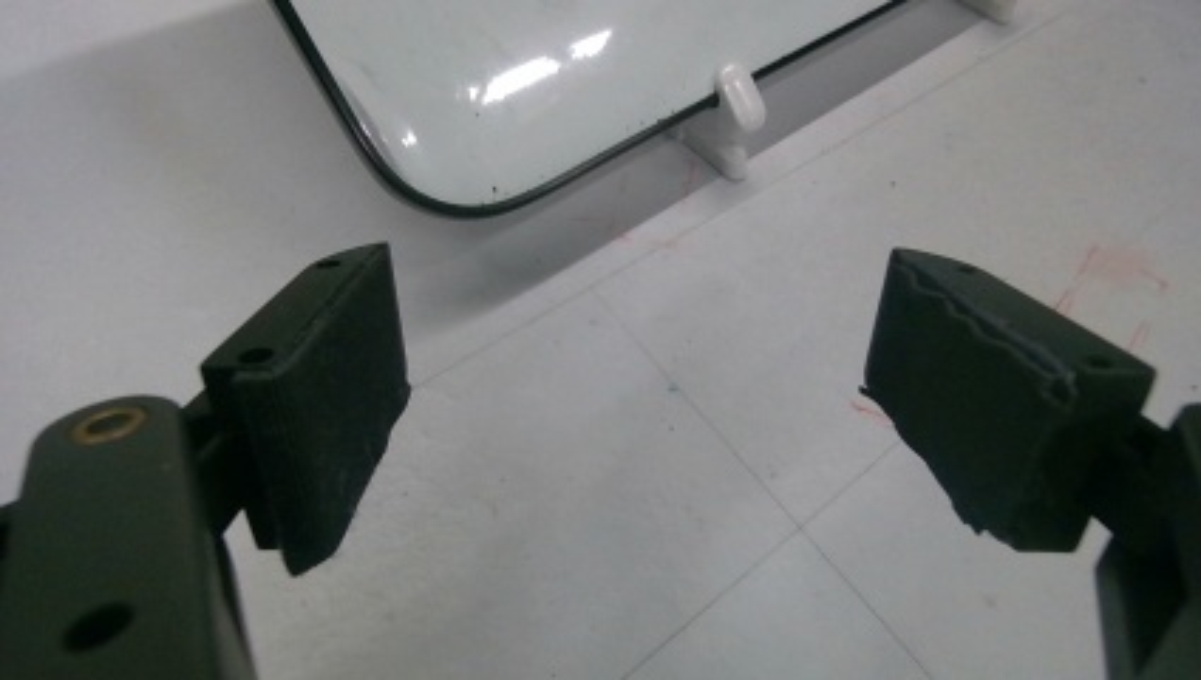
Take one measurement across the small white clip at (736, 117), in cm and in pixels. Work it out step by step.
True size ≈ 3.1 cm
Endpoints: (707, 159), (758, 88)
Size in the image = √((758 − 707)² + (159 − 88)²) = 87 px
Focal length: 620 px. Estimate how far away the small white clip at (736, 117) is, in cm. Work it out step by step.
Distance from the camera = focal length × true size / size in the image = 620 × 3.1 / 87 = 22.1 cm
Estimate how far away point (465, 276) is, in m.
0.195
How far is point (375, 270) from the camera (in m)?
0.096
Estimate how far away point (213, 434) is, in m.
0.073
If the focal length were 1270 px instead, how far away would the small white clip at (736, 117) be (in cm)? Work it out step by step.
Distance from the camera = focal length × true size / size in the image = 1270 × 3.1 / 87 = 45.3 cm
